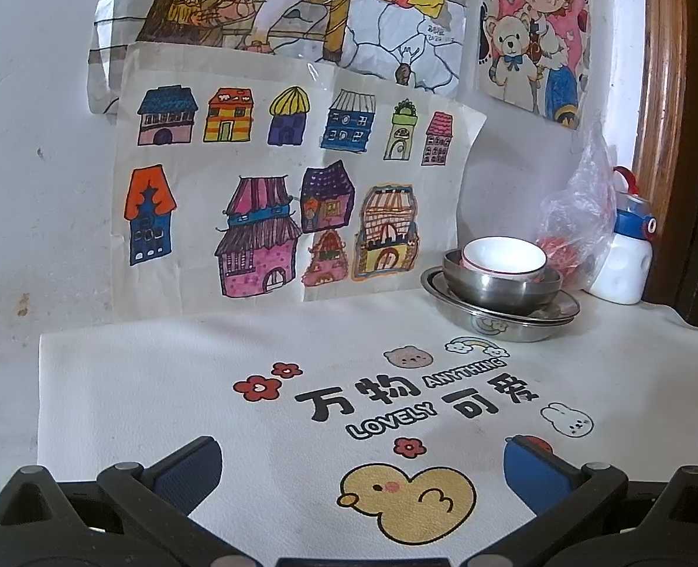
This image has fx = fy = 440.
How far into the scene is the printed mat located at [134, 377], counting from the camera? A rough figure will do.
approximately 0.27 m
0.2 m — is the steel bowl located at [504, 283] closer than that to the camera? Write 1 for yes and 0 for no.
0
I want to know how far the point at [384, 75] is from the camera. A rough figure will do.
approximately 0.40 m
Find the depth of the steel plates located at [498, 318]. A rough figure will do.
approximately 0.36 m
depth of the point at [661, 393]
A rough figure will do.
approximately 0.32 m
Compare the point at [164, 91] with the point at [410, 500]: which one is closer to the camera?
the point at [410, 500]
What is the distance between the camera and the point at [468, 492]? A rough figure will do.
approximately 0.21 m
